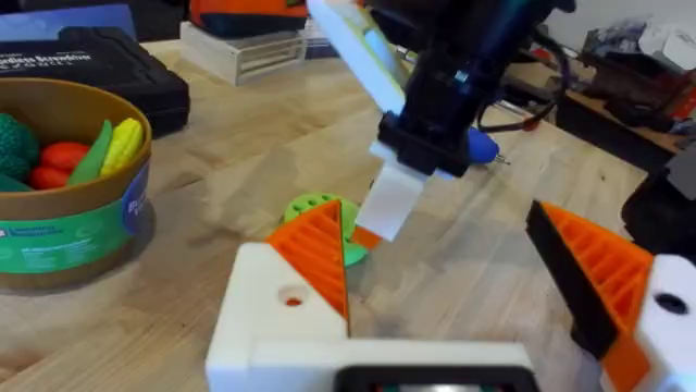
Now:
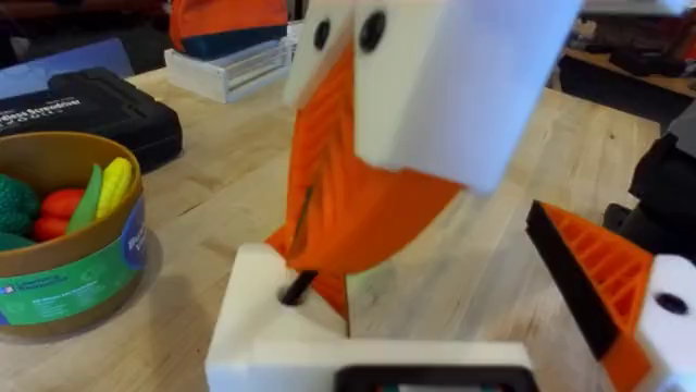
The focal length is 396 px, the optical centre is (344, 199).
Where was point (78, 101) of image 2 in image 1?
[89, 57]
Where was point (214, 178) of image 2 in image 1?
[217, 156]
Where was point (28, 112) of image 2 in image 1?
[36, 59]
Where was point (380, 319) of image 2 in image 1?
[367, 320]
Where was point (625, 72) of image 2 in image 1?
[618, 120]
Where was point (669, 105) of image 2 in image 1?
[655, 158]
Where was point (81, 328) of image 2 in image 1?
[63, 286]
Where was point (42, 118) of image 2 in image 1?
[50, 67]
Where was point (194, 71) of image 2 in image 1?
[208, 48]
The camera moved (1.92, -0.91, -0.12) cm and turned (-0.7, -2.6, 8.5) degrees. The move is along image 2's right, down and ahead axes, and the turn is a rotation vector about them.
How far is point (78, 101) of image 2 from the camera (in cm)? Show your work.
In image 1: (89, 57)
Lens distortion: small
Without the rotation = (89, 57) rotated by (0.7, 2.6, -8.5) degrees = (95, 93)
Shift in x = 95 − 78 = 17 px
Pixels from centre = 95 − 344 = -249 px
Depth = (focal length × move right − pixels from centre × move ahead) ÷ shift = (396 × 1.92 − (-249) × (-0.12)) ÷ 17 = (760.32 − 29.88) ÷ 17 = 730.44 ÷ 17 = 43.0 cm
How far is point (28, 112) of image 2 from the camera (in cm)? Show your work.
In image 1: (36, 59)
Lens distortion: small
Without the rotation = (36, 59) rotated by (0.7, 2.6, -8.5) degrees = (46, 103)
Shift in x = 46 − 28 = 18 px
Pixels from centre = 46 − 344 = -298 px
Depth = (focal length × move right − pixels from centre × move ahead) ÷ shift = (396 × 1.92 − (-298) × (-0.12)) ÷ 18 = (760.32 − 35.76) ÷ 18 = 724.56 ÷ 18 = 40.3 cm
